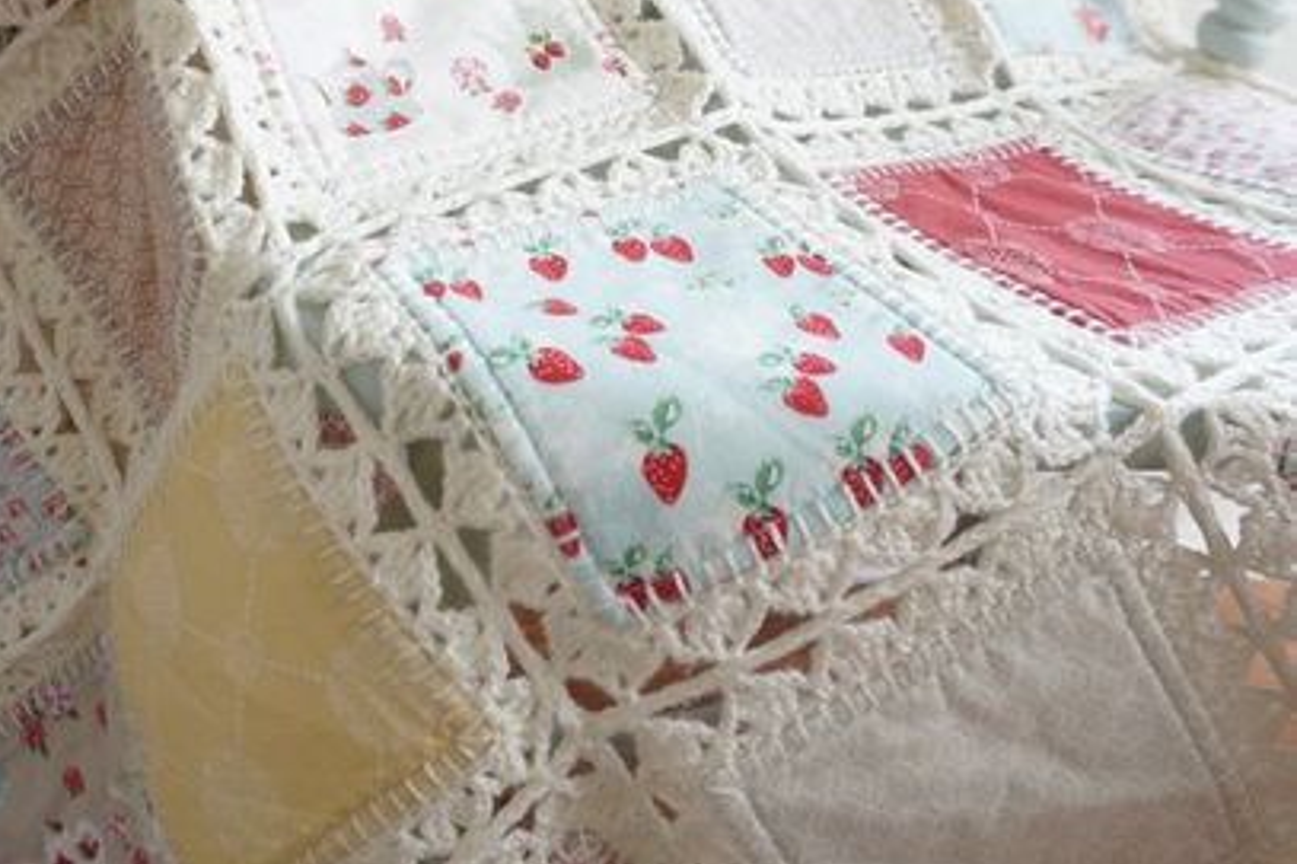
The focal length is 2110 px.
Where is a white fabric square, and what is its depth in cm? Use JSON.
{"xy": [412, 1], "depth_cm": 68.9}
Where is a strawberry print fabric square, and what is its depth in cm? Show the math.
Position in the image: (693, 384)
Opposite edges: (406, 294), (960, 441)
Size in pixels = √((960 - 406)² + (441 - 294)²) = 573 px
True size ≈ 14.4 cm
Distance = focal length × true size / size in pixels = 2110 × 14.4 / 573 = 53.0 cm
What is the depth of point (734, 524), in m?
0.51
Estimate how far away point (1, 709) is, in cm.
65.8
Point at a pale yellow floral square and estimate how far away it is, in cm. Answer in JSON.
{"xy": [266, 674], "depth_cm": 52.2}
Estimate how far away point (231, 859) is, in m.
0.53
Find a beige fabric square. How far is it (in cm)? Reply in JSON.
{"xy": [992, 808], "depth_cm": 51.8}
